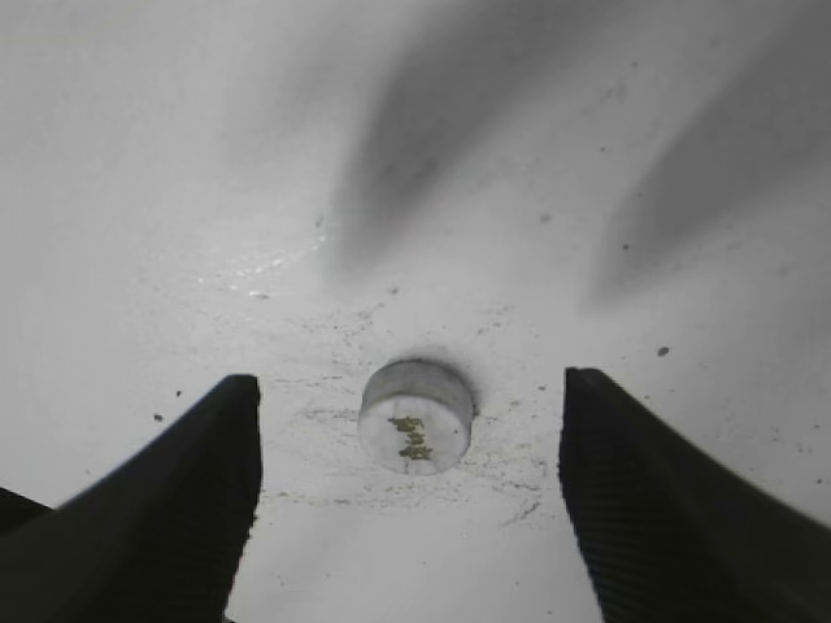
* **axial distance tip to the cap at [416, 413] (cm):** 2.9
